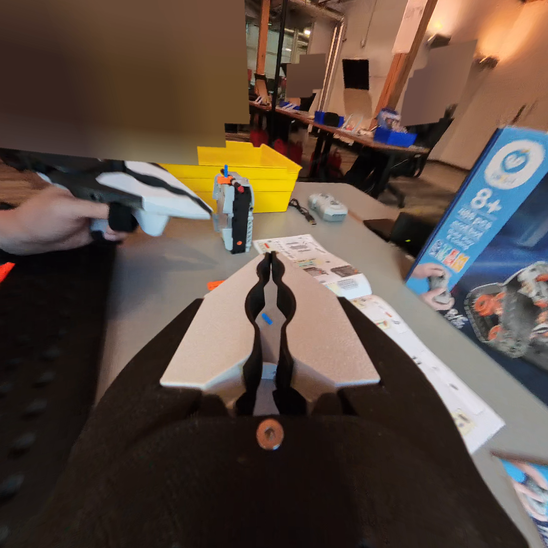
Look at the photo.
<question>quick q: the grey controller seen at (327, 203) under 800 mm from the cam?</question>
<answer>Yep.</answer>
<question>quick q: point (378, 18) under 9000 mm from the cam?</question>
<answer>Yep.</answer>
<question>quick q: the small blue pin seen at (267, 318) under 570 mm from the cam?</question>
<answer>Yep.</answer>
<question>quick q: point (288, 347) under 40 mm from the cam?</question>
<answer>Nope.</answer>
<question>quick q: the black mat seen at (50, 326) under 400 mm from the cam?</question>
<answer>Yep.</answer>
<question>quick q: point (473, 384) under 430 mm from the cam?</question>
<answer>Yep.</answer>
